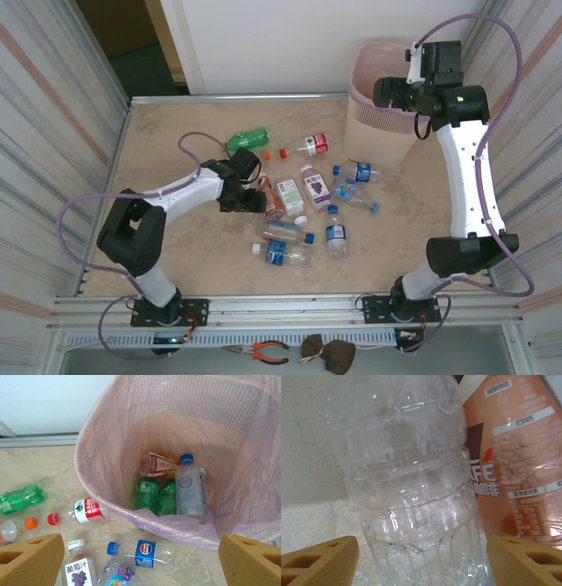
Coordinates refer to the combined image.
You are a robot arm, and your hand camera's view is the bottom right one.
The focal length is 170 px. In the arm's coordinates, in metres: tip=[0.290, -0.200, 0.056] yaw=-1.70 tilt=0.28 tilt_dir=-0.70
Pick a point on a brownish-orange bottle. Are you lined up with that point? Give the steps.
Brownish-orange bottle: pixel (518, 463)
Going straight down, the gripper lands at: (415, 521)
Offset right in the picture: about 0.043 m
Offset up in the picture: about 0.045 m
Picture right, in the arm's axes = (cos(yaw), sin(yaw)) = (cos(-1.70), sin(-1.70)) = (-0.129, -0.992)
Picture up, in the arm's axes = (-sin(yaw), cos(yaw)) = (0.992, -0.129)
Move = offset right * picture right + offset up * picture up = 0.043 * (-0.129, -0.992) + 0.045 * (0.992, -0.129) = (0.039, -0.048) m
New position = tip + move = (0.290, -0.200) + (0.039, -0.048) = (0.329, -0.248) m
Length of the move = sqrt(0.039^2 + (-0.048)^2) = 0.062 m
Lined up (within 0.02 m)? 0.062 >= 0.02, so no
